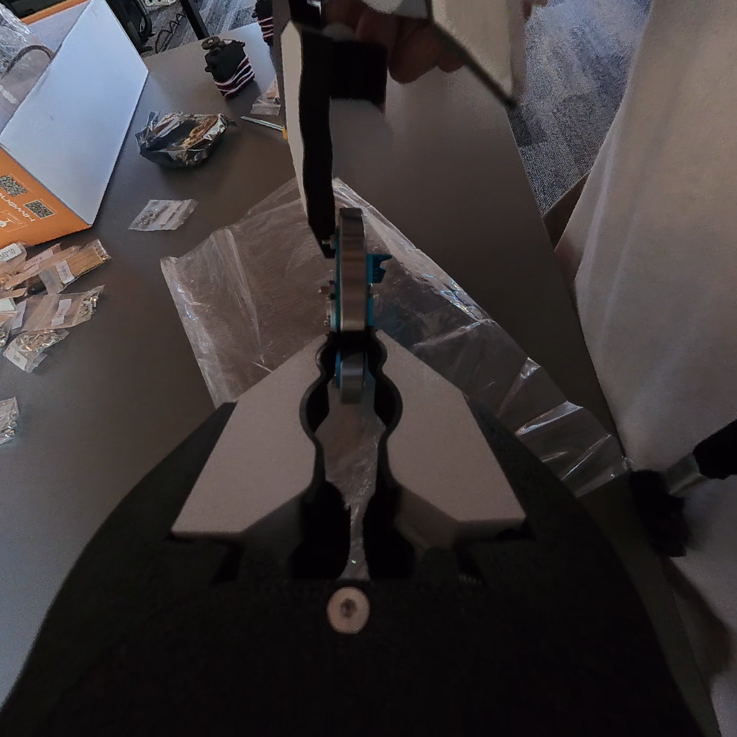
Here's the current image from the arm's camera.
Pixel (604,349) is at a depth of 18.4 cm.
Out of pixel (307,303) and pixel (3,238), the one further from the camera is pixel (3,238).
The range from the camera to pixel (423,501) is 6.9 cm.
